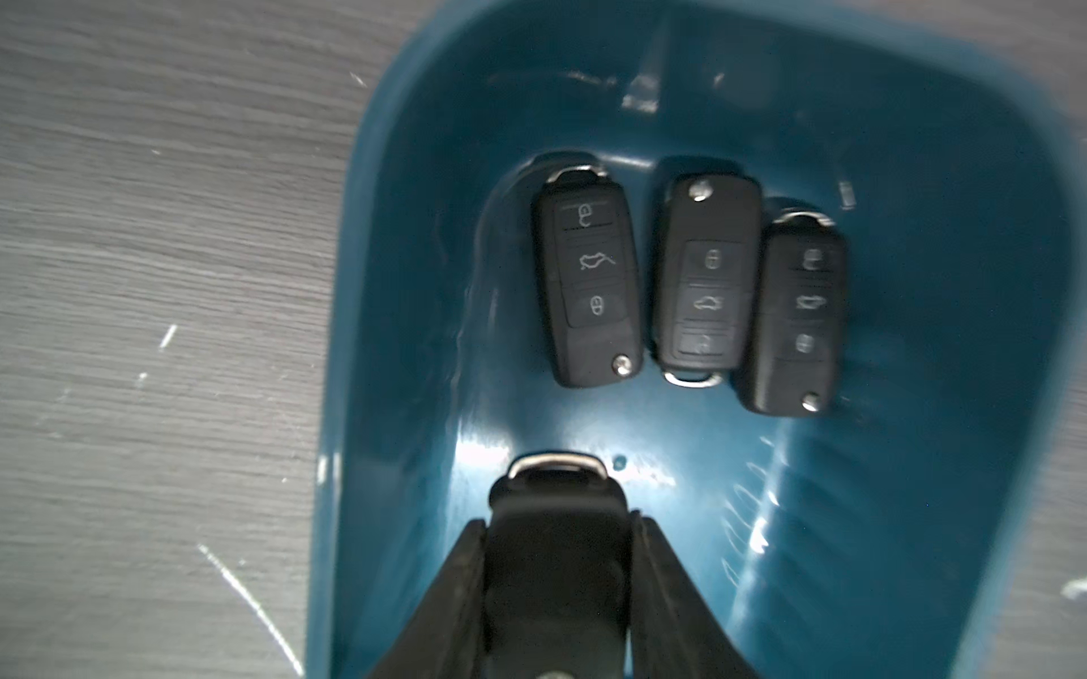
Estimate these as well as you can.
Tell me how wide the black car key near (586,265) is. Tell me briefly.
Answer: Approximately 30 mm.
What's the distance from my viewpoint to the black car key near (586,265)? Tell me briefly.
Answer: Close to 114 mm.
